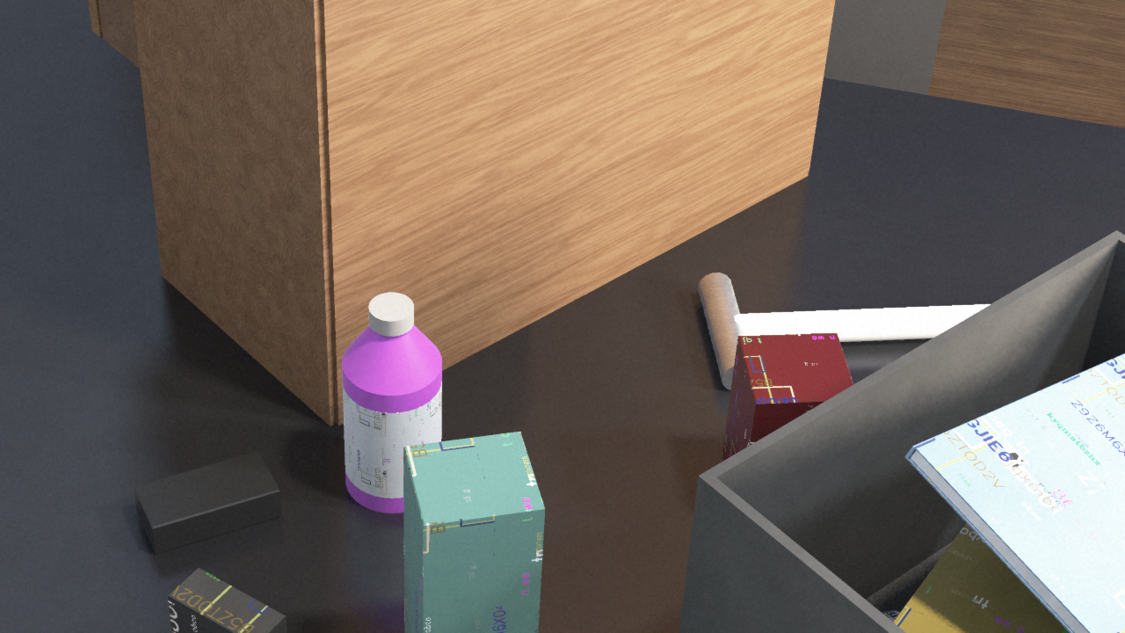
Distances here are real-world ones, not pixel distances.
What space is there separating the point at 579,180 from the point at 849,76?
1476mm

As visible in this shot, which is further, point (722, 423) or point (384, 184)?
point (722, 423)

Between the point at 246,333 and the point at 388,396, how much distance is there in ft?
0.732

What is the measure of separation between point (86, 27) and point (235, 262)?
1.611 feet

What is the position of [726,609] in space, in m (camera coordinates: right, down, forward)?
(0.096, 0.171, 1.181)

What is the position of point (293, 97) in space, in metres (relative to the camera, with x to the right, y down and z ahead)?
(-0.176, -0.143, 1.322)

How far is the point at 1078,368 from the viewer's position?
55.30 inches

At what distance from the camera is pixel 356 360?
1355 mm

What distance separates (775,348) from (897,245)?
0.334 metres

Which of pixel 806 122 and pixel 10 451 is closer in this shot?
pixel 10 451

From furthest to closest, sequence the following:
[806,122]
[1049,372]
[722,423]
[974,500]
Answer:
[806,122]
[722,423]
[1049,372]
[974,500]

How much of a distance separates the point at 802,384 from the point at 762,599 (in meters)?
0.245

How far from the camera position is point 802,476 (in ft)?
3.990

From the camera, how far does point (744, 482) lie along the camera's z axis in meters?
1.172

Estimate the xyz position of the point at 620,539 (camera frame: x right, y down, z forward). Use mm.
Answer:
(41, 155, 1410)

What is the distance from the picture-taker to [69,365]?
152.1 centimetres

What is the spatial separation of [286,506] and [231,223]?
0.212m

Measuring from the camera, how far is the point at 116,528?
4.578ft

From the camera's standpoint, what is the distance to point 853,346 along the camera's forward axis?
1.579 metres

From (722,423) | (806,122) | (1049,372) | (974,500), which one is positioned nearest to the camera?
(974,500)

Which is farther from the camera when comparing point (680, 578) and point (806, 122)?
point (806, 122)

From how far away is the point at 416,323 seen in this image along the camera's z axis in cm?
148.4

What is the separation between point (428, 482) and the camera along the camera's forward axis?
1185 mm
